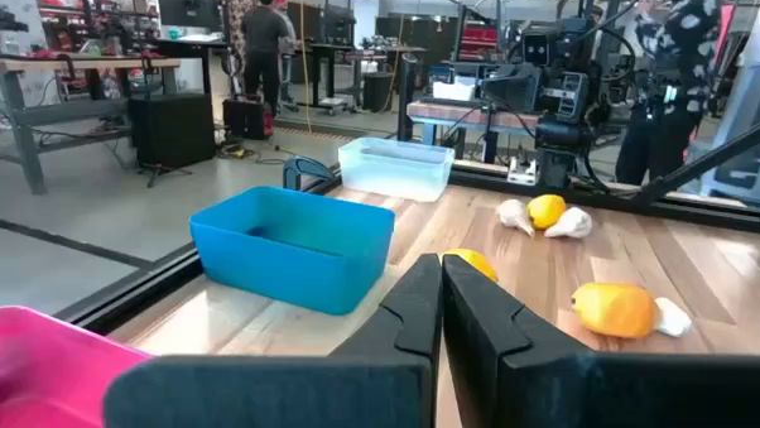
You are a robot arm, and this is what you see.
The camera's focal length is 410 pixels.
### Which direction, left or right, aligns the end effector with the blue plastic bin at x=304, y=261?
Left.

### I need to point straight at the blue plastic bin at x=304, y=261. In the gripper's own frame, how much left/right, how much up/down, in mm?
Left 102 millimetres, then down 118 millimetres.

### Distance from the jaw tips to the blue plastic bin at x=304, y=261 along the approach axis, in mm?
About 230 millimetres.

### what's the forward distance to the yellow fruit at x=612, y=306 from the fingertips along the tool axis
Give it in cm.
About 21.1 centimetres.

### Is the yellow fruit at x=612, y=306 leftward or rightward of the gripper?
Right.

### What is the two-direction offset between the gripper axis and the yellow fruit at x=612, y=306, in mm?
Right 171 millimetres, then down 152 millimetres.

